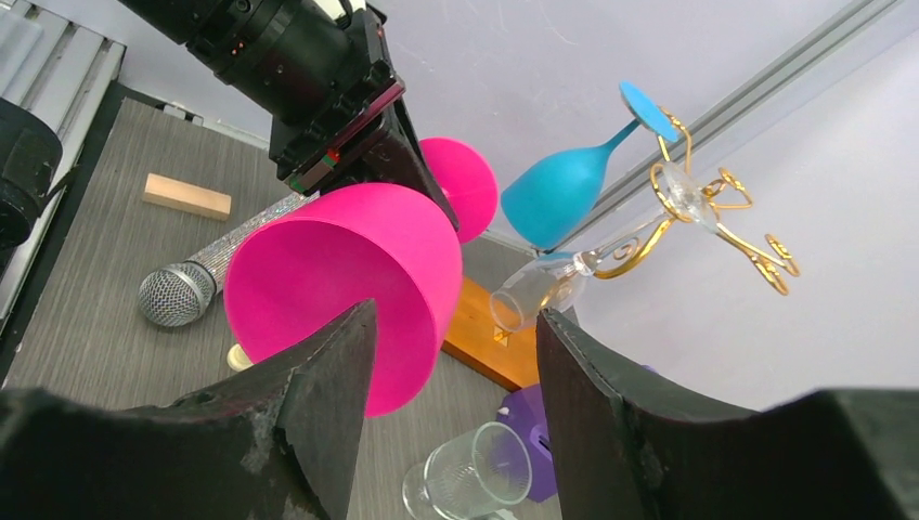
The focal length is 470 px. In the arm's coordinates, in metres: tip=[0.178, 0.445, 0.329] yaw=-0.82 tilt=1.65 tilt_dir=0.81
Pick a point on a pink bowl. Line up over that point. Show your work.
Pink bowl: pixel (365, 246)
Where the gripper would land: (417, 342)
Gap right in the image ~ -0.028 m
Gap up in the image ~ 0.025 m
Image right, in the arm's axes = (cos(yaw), sin(yaw)) = (cos(-0.82), sin(-0.82)) = (0.682, -0.731)
Image up, in the arm's axes = (-sin(yaw), cos(yaw)) = (0.731, 0.682)
Move = gap right * image right + gap up * image up = -0.028 * (0.682, -0.731) + 0.025 * (0.731, 0.682) = (-0.001, 0.038) m
Target = tip + move = (0.178, 0.445) + (-0.001, 0.038) = (0.177, 0.483) m
Length of the move = sqrt((-0.001)**2 + 0.038**2) = 0.038 m
Already lined up (within 0.02 m)? 0.038 >= 0.02, so no
